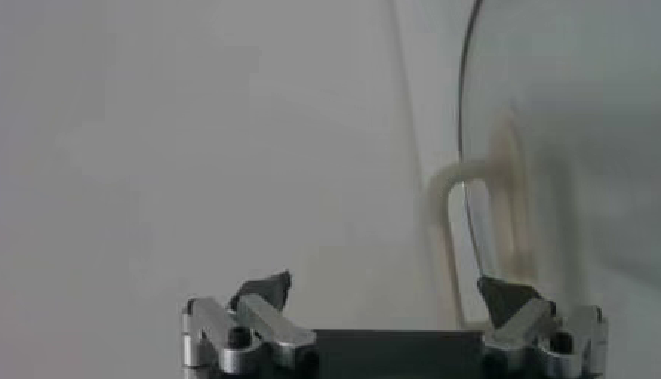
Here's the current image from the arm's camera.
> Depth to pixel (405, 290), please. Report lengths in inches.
22.6 inches.
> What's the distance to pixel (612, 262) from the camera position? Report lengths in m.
0.204 meters.
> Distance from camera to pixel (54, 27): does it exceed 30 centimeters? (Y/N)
Y.
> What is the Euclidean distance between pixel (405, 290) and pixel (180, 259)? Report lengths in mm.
257 millimeters.
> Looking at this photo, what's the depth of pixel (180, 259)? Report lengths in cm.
55.4 centimeters.
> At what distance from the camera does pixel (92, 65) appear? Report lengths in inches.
19.9 inches.
